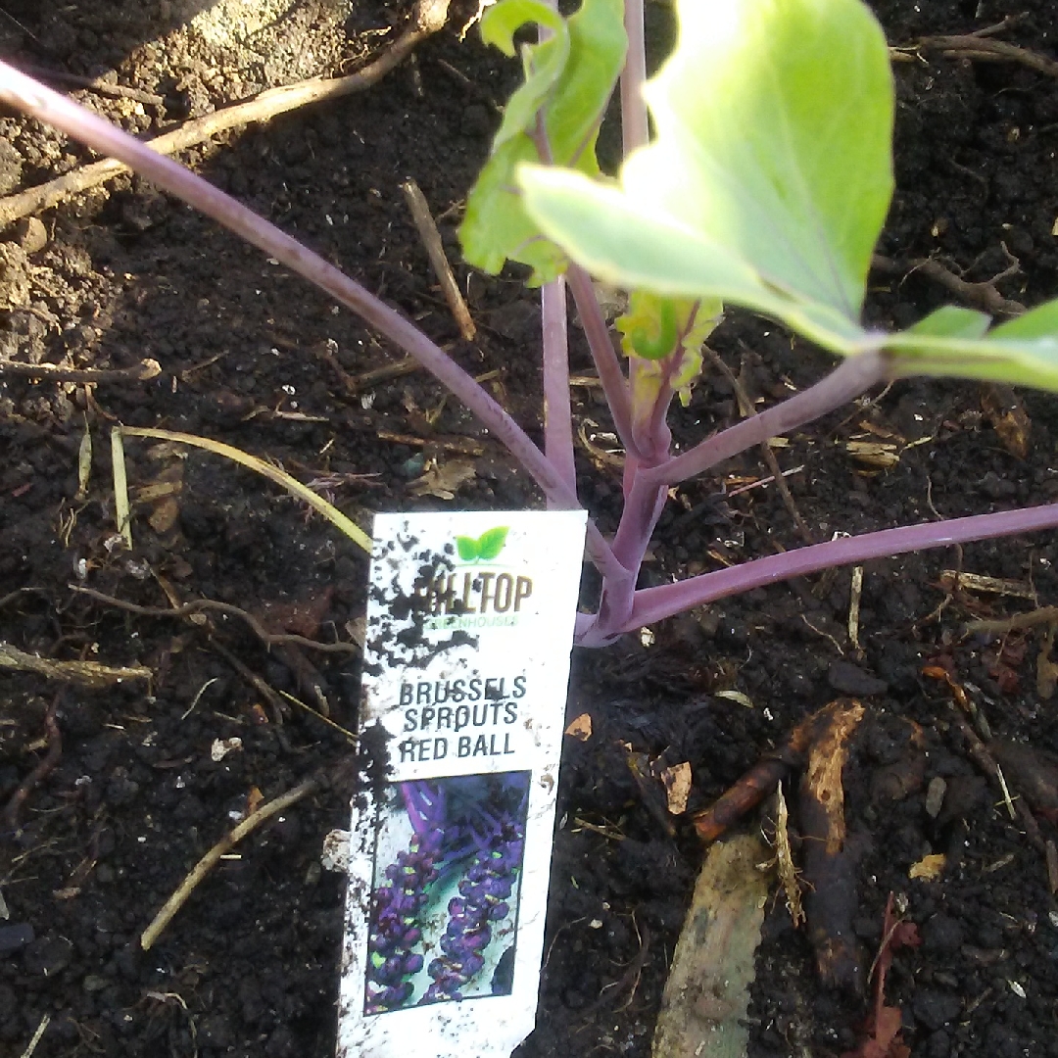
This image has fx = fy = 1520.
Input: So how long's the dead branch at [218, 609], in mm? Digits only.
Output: 48
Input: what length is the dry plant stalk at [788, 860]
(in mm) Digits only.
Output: 22
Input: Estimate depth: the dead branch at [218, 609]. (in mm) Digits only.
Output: 247
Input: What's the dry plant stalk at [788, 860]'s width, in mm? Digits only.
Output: 3
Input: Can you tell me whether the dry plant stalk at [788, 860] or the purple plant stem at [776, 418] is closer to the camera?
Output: purple plant stem
